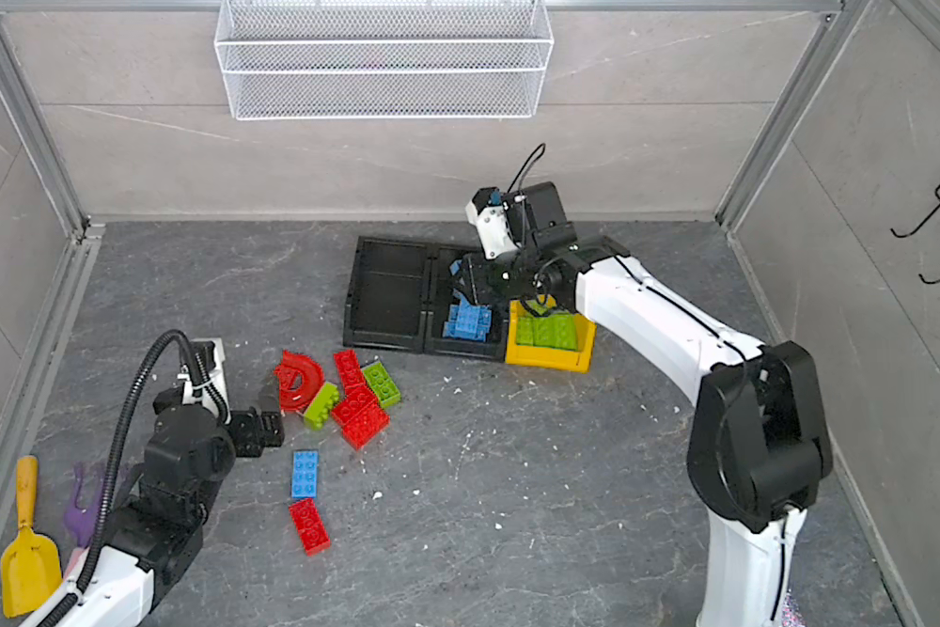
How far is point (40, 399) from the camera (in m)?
1.027
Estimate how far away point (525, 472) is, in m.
0.931
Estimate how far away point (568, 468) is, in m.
0.937
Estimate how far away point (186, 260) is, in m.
1.172
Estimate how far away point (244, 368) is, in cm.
103.6
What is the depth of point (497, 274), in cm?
83.5
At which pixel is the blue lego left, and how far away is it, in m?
(306, 465), 0.916 m
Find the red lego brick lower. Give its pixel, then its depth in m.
(310, 526), 0.868 m
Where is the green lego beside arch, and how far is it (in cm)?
(325, 399), 97.0 cm
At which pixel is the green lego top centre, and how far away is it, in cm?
(387, 393), 99.0 cm
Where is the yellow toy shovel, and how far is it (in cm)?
(33, 557), 83.6 cm
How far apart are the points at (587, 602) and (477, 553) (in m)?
0.141
